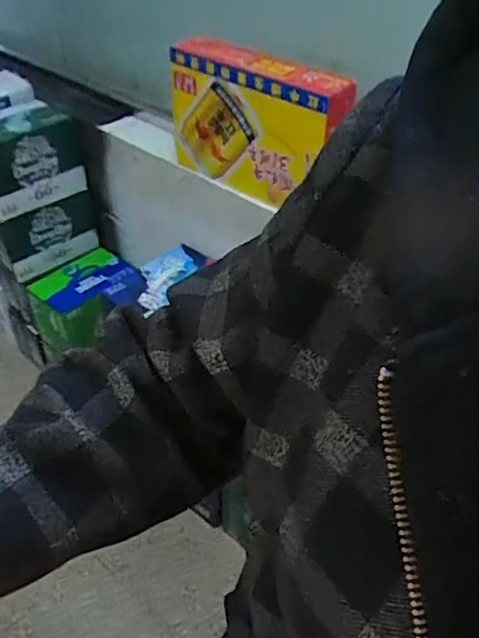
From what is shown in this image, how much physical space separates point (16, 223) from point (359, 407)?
1.564 meters

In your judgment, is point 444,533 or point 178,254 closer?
point 444,533

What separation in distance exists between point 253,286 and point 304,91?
2.699 feet

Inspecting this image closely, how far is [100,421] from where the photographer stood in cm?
34.0

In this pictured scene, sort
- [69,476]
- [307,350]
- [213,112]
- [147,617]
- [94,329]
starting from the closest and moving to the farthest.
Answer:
1. [307,350]
2. [69,476]
3. [213,112]
4. [147,617]
5. [94,329]

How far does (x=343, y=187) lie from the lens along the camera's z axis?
26.0 cm

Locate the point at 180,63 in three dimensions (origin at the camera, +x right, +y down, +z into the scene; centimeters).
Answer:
(-11.9, -51.8, 115.4)

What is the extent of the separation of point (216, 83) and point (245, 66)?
0.071 metres

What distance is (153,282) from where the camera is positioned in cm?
134.6

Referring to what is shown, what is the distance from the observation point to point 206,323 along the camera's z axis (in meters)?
0.336

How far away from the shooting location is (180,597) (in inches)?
53.02

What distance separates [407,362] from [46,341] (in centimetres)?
165.0

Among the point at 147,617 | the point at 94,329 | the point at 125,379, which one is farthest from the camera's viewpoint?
the point at 94,329

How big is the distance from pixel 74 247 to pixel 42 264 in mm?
113

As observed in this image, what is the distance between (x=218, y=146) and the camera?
1214mm

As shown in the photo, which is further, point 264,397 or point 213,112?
point 213,112

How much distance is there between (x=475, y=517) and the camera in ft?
0.589

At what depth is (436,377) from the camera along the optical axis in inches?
7.23

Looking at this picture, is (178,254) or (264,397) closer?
(264,397)

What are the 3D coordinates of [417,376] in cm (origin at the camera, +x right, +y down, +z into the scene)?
(5.8, 1.9, 18.4)

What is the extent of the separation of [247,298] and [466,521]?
17.7 centimetres

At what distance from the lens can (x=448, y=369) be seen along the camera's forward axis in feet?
0.600

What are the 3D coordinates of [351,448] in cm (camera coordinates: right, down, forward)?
(4.4, 5.1, 22.2)
